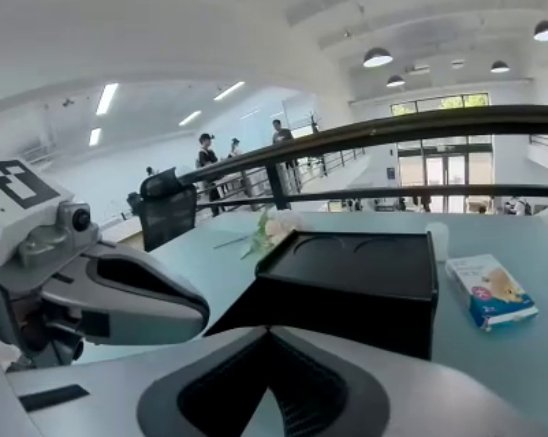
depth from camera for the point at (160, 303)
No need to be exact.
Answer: 11 centimeters
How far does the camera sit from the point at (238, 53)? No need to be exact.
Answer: 255 centimeters
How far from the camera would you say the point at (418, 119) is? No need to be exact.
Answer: 47 centimeters
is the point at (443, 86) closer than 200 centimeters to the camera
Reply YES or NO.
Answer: NO
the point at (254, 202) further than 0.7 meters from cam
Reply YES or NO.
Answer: YES
